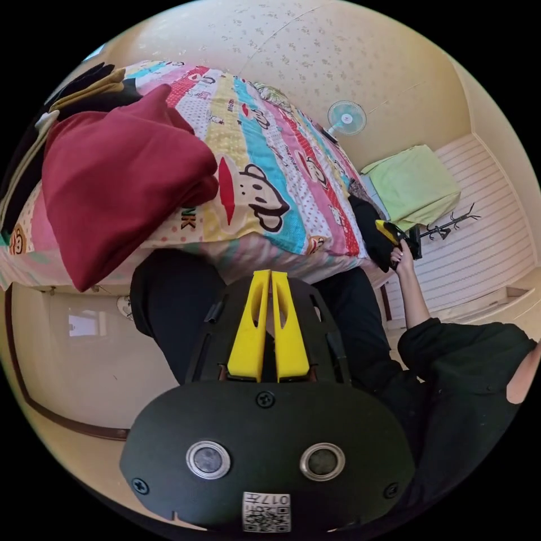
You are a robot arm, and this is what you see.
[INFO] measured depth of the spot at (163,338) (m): 0.176
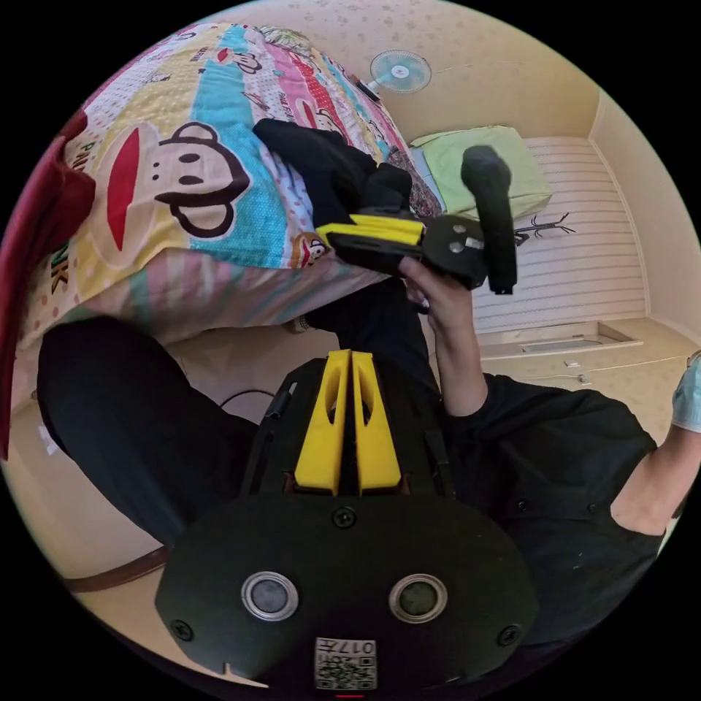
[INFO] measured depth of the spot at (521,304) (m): 1.851
